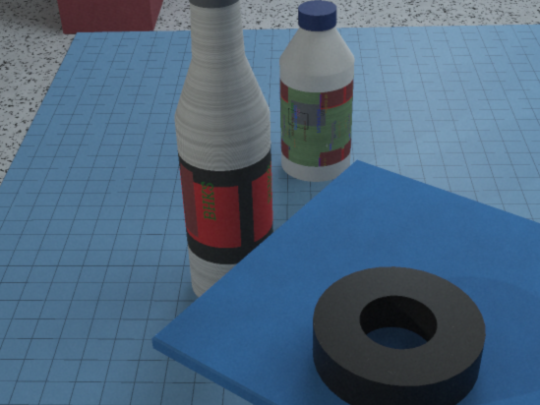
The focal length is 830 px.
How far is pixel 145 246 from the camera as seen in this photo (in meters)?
0.637

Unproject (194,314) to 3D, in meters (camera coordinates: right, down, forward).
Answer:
(-0.035, 0.051, 0.381)

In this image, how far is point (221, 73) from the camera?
487 millimetres

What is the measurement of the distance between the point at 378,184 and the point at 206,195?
118 millimetres

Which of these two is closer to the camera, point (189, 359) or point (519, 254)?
point (189, 359)

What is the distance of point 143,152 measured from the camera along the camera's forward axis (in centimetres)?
74.6

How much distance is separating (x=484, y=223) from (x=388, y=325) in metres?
0.094

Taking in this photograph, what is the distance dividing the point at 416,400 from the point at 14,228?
0.428 metres

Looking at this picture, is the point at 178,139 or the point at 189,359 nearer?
the point at 189,359

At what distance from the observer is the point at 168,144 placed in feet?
2.480

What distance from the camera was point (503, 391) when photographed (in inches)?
13.40

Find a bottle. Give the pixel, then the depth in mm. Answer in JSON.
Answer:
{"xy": [221, 138], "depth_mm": 497}

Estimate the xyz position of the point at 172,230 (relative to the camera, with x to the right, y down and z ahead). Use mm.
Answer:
(-77, 22, 652)

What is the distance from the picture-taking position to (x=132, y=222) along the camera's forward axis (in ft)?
2.171

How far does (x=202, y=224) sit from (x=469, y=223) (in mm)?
183

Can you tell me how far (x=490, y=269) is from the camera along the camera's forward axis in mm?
402

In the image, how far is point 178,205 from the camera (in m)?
0.679
